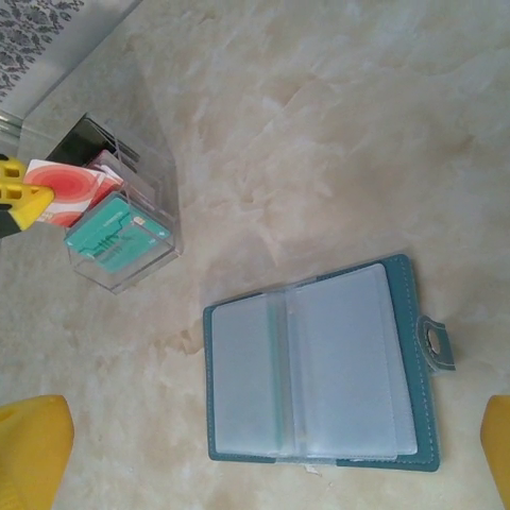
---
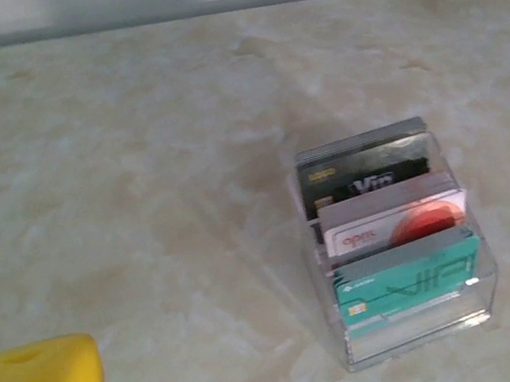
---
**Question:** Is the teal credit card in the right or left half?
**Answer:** Right

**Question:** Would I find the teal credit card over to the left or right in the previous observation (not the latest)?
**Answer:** Left

